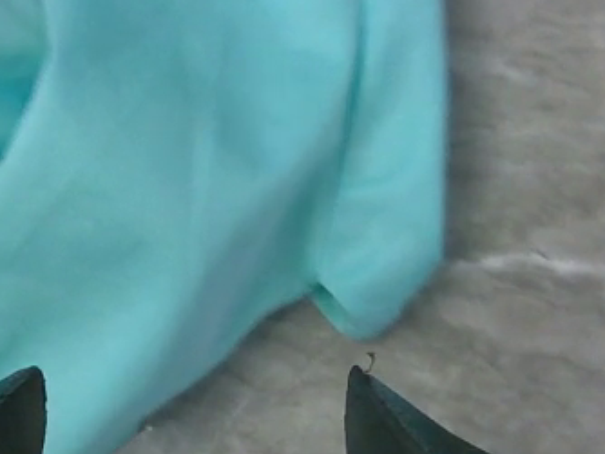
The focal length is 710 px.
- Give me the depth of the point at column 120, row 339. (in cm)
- about 21.3 centimeters
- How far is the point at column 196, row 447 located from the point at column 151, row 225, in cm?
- about 9.9 centimeters
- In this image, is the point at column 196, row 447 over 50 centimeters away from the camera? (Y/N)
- N
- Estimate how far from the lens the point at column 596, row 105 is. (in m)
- about 0.255 meters
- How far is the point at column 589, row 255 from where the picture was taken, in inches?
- about 9.9 inches
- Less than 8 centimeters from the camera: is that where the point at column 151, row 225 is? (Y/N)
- N
